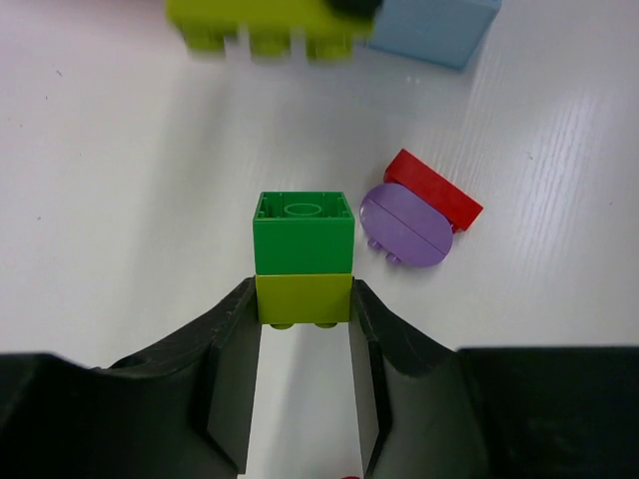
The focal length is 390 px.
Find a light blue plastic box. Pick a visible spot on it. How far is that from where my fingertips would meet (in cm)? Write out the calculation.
Where the fingertips would meet: at (305, 288), depth ≈ 14.9 cm
Light blue plastic box: at (440, 32), depth ≈ 24.0 cm
Forward = object depth - fingertip depth = 24.0 - 14.9 = 9.1 cm
Right of the fingertips ≈ 7.9 cm
Down from the fingertips ≈ -14.7 cm
Distance = √(forward² + right² + down²) = √(9.1² + 7.9² + (-14.7)²) = 19.0 cm
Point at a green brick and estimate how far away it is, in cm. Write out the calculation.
Position in the image: (303, 229)
Edge pixels: (254, 233), (353, 233)
Apparent span = 353 - 254 = 99 px
Physical span ≈ 3.1 cm
Depth = focal length · physical span / apparent span = 390 · 3.1 / 99 = 12.2 cm
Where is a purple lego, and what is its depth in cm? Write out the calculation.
Position in the image: (402, 225)
Edge pixels: (363, 199), (443, 257)
Apparent span = √((443 - 363)² + (257 - 199)²) = 99 px
Physical span ≈ 6.2 cm
Depth = focal length · physical span / apparent span = 390 · 6.2 / 99 = 24.4 cm
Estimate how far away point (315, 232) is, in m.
0.121
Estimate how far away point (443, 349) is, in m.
0.082
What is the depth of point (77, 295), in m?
0.299
